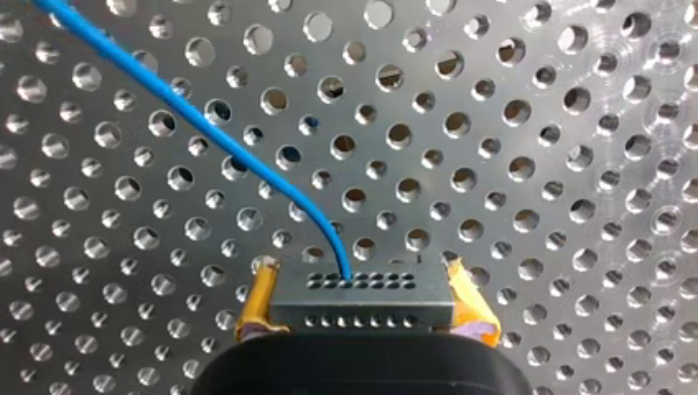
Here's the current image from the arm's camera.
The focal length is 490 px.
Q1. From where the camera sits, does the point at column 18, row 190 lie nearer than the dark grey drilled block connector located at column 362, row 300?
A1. nope

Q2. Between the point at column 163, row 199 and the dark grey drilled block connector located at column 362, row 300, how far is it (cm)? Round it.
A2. Looks like 10 cm.

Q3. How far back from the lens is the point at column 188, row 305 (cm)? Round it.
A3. Maybe 20 cm.

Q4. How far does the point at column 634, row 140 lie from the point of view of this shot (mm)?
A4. The point at column 634, row 140 sits about 176 mm away.

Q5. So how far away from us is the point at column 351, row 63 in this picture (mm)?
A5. 165 mm.

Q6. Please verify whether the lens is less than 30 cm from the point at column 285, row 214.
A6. yep

